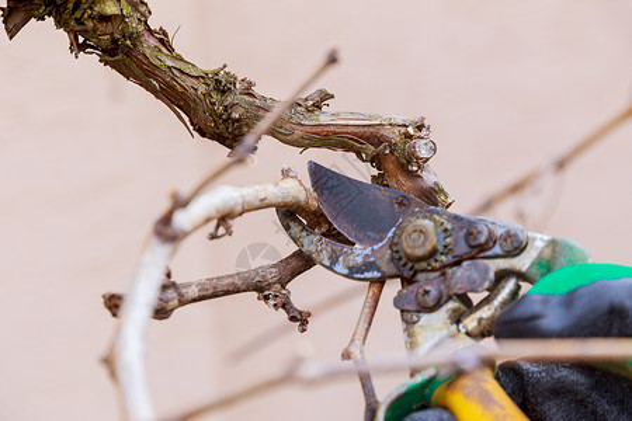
Judging by the image, how wide do you think the shear pivot bolt at (419, 240) is?
13 millimetres
